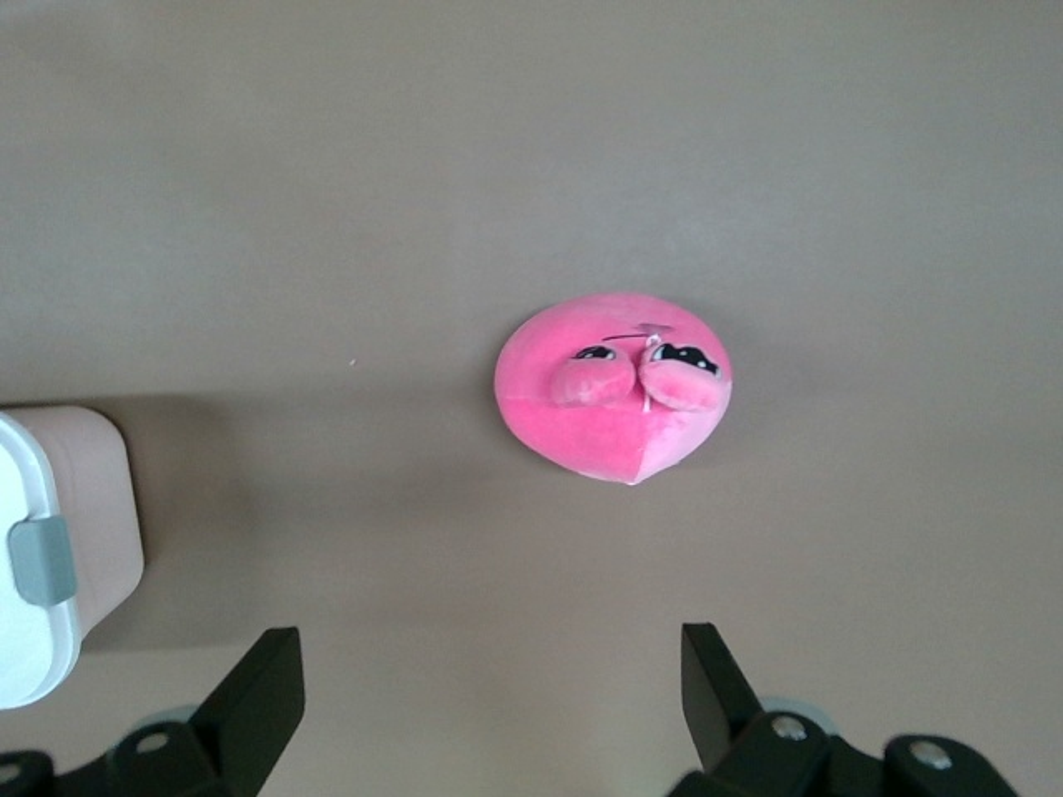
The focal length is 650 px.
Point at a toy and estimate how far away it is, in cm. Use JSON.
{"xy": [615, 386], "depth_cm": 40.6}
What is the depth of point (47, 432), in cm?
50.5
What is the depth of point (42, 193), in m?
0.572
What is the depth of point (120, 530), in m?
0.575
